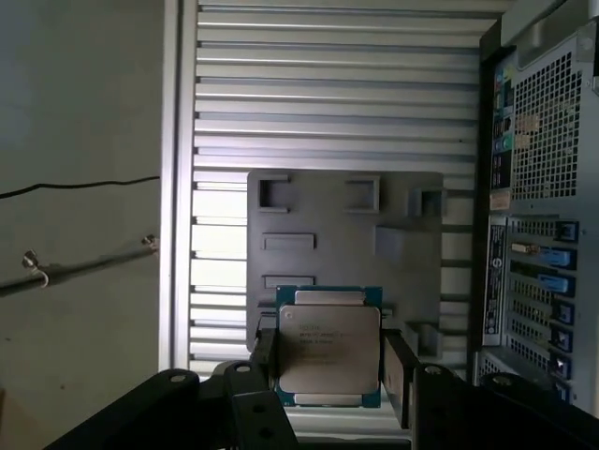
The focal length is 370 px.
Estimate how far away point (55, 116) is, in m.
1.27
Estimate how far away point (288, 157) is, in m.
0.42
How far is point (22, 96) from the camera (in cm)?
126.8
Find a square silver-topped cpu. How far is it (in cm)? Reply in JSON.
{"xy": [329, 344], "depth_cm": 15.7}
